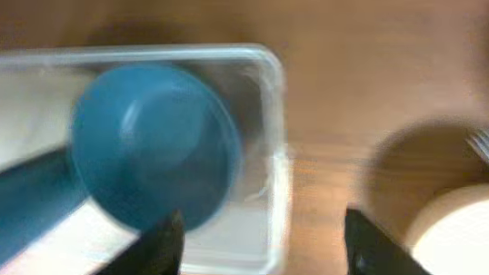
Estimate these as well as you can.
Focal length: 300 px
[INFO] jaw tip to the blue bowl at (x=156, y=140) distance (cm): 26.7
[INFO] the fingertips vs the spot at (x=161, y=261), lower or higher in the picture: higher
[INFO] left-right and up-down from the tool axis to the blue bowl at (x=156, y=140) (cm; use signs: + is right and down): -11.5, 9.2
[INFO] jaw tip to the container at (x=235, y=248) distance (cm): 28.9
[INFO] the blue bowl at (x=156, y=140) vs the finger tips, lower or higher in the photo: higher
